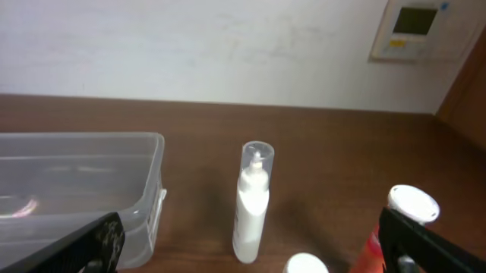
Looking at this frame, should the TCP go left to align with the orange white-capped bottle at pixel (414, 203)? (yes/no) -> No.
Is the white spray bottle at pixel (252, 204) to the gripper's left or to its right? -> Right.
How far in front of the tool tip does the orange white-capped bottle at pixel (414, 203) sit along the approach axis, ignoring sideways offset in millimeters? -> 78 millimetres.
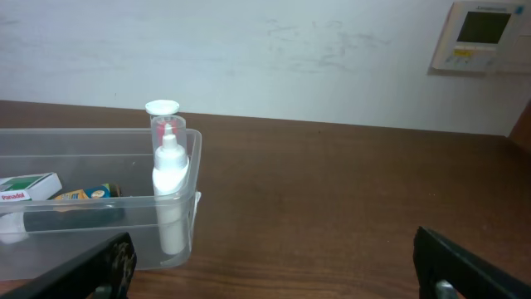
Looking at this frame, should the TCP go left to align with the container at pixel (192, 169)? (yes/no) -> Yes.
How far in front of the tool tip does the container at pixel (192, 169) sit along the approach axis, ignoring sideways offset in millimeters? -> 153 millimetres.
